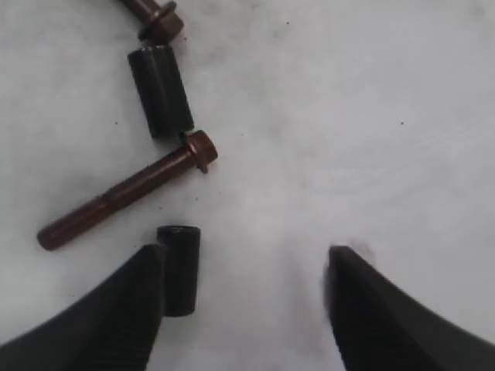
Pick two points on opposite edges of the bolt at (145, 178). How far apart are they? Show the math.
Actual size ≈ 7.3 cm
Edges: (38, 234), (213, 144)
Size in pixels = √((213 - 38)² + (234 - 144)²) = 197 px
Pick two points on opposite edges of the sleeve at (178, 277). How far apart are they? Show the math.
Actual size ≈ 3.6 cm
Edges: (178, 226), (178, 316)
Size in pixels = 316 - 226 = 90 px
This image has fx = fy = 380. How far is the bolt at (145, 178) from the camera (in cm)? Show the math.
Distance from the camera = focal length × actual size / size in pixels = 380 × 7.3 / 197 = 14.1 cm
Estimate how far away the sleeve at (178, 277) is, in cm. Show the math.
Distance from the camera = focal length × actual size / size in pixels = 380 × 3.6 / 90 = 15.2 cm
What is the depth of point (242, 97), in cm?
17.0
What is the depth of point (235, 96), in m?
0.169
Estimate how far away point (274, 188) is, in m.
0.180
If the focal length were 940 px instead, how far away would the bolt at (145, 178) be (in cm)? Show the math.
Distance from the camera = focal length × actual size / size in pixels = 940 × 7.3 / 197 = 34.8 cm
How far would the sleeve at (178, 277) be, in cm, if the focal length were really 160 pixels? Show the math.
Distance from the camera = focal length × actual size / size in pixels = 160 × 3.6 / 90 = 6.4 cm
